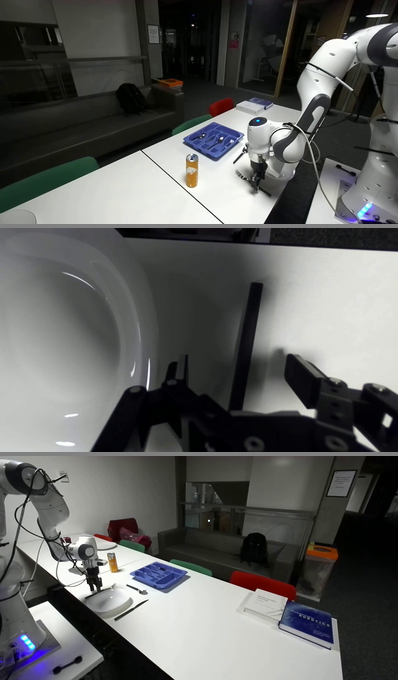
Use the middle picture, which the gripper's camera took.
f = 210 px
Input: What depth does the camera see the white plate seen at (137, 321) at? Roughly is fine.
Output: 17 cm
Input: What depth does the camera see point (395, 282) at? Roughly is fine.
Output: 16 cm
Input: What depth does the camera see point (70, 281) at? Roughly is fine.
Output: 19 cm
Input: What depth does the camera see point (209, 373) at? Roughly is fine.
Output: 19 cm
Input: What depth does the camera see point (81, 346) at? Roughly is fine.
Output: 20 cm
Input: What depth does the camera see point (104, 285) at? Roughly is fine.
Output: 18 cm
